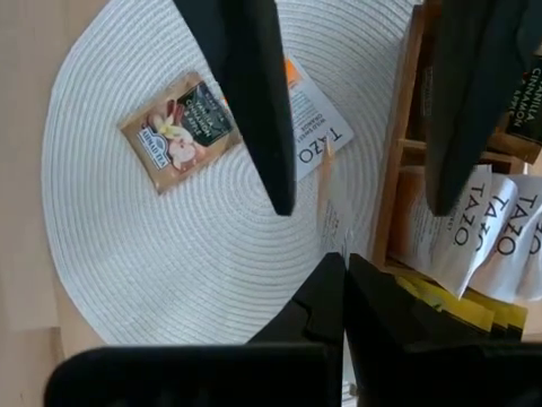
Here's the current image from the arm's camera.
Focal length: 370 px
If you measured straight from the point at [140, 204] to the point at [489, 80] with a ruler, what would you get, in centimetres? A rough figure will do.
~27 cm
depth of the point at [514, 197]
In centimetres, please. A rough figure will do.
Maybe 18 cm.
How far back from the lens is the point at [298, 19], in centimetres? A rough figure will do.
Approximately 27 cm.
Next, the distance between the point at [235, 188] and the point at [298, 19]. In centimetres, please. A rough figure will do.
About 13 cm, straight-line.
